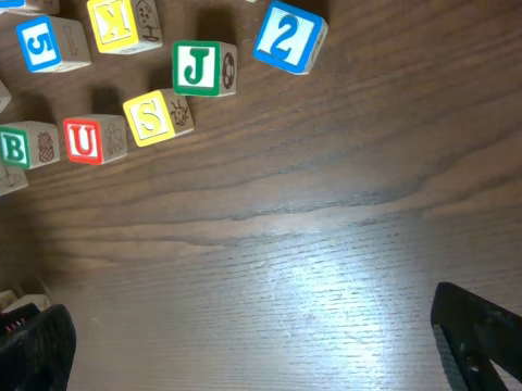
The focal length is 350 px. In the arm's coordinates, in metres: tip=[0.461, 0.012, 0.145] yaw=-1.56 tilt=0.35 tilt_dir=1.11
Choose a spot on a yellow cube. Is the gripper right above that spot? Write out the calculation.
Yellow cube: at (126, 27)
Where the gripper would land: (312, 187)
Gap right in the picture ≈ -0.109 m
Gap up in the picture ≈ 0.098 m
Picture right, in the arm's axes = (cos(yaw), sin(yaw)) = (cos(-1.56), sin(-1.56)) = (0.011, -1.000)
Picture up, in the arm's axes = (-sin(yaw), cos(yaw)) = (1.000, 0.011)
Move = gap right × picture right + gap up × picture up = -0.109 × (0.011, -1.000) + 0.098 × (1.000, 0.011) = (0.097, 0.110) m
New position = tip + move = (0.461, 0.012) + (0.097, 0.110) = (0.558, 0.122) m
Distance to move = √(0.097² + 0.110²) = 0.147 m
Lined up (within 0.02 m)? 0.147 ≥ 0.02, so no
